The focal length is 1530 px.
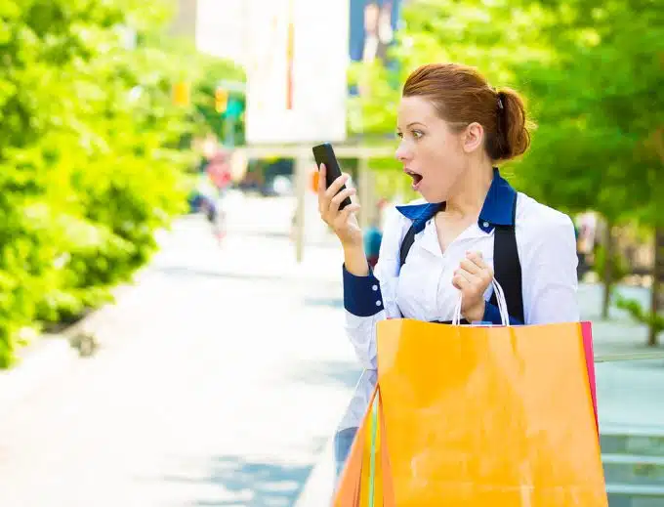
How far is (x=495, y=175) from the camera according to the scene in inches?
130

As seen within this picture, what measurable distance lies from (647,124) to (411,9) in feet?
63.8

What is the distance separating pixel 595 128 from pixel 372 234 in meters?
2.87

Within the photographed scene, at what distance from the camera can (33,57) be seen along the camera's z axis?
1420 centimetres

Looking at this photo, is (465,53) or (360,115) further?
(360,115)

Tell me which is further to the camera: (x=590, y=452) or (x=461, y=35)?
(x=461, y=35)

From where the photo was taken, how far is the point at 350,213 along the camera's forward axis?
3.15 meters

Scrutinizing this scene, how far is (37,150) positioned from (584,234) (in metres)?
29.4

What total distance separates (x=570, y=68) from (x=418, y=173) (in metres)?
14.5

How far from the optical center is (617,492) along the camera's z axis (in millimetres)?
5605

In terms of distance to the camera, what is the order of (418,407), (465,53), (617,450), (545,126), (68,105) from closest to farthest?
1. (418,407)
2. (617,450)
3. (68,105)
4. (545,126)
5. (465,53)

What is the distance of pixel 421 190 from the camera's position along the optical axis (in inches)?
126

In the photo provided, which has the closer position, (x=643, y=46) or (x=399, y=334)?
(x=399, y=334)

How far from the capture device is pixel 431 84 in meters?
3.18

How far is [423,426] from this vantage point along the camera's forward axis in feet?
9.45

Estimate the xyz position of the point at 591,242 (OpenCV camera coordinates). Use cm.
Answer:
(693, -29, 4078)

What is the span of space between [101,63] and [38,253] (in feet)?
19.4

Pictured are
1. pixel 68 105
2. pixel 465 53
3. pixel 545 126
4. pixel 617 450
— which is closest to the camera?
pixel 617 450

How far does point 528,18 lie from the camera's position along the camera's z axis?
84.3ft

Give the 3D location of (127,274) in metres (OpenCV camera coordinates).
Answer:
(-2.92, 0.31, 21.80)

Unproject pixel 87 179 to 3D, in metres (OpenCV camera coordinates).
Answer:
(-2.83, -0.86, 17.67)

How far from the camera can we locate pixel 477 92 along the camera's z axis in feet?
10.6

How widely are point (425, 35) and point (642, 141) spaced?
733 inches
